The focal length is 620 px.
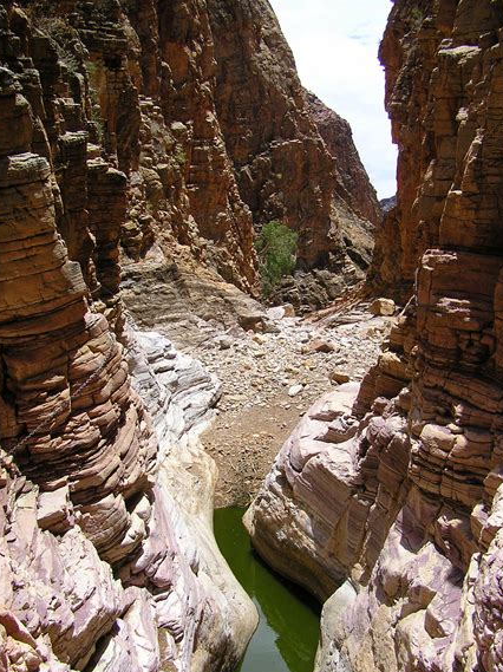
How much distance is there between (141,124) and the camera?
82.9 feet

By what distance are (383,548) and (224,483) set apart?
7.74 m

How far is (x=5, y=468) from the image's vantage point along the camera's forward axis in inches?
313

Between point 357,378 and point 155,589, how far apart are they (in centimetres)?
1231

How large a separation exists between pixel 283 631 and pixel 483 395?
24.7ft

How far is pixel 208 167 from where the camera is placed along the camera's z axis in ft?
110

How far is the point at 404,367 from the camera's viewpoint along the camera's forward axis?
11.9 meters

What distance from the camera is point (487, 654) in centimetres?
653

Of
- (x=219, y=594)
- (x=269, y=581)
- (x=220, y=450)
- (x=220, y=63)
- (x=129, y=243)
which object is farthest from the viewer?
(x=220, y=63)

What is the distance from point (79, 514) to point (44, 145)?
5.41 metres

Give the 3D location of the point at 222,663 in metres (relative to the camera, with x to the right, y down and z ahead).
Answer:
(-0.53, 6.01, 11.33)

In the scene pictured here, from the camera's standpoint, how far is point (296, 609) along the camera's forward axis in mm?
13582

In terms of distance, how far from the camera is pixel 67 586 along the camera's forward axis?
304 inches

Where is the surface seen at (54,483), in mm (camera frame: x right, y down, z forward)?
(-2750, 2065, 8615)

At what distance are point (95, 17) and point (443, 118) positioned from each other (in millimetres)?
14945

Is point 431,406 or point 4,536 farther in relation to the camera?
point 431,406

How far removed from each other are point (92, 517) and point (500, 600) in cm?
550

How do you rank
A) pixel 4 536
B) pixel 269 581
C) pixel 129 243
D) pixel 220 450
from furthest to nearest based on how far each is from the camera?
pixel 129 243 → pixel 220 450 → pixel 269 581 → pixel 4 536

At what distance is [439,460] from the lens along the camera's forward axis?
30.2 feet

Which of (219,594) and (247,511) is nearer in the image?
(219,594)

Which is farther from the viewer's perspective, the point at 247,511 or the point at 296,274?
the point at 296,274

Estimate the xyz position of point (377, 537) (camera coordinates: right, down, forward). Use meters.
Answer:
(2.29, 3.68, 11.25)

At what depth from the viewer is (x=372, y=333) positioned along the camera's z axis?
2403cm
